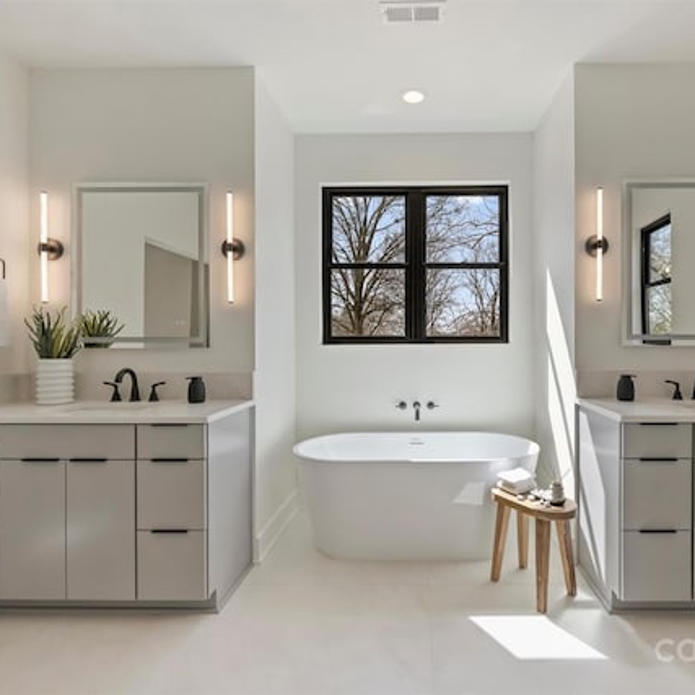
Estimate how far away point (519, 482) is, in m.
2.789
